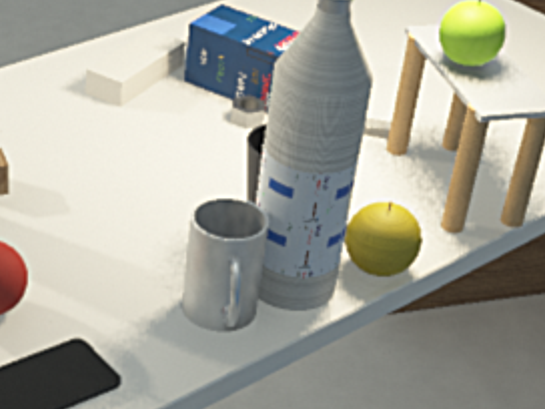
Prompt: Could you tell me how far apart the point at (195, 89) and the point at (267, 291) really are (m)? Roughly is fine.
Response: Roughly 0.4 m.

Prompt: The point at (39, 211) and the point at (195, 89): which is further from the camera?
Response: The point at (195, 89).

Prompt: From the camera's point of view, is the point at (449, 31) or the point at (3, 279) farther away?
Response: The point at (449, 31).

Prompt: Is the point at (267, 291) less than 0.6 m away from where the picture was taken? Return a boolean.
Response: False

Prompt: Please determine whether the point at (301, 221) is closer to the camera than the point at (241, 85). Return a boolean.
Response: True

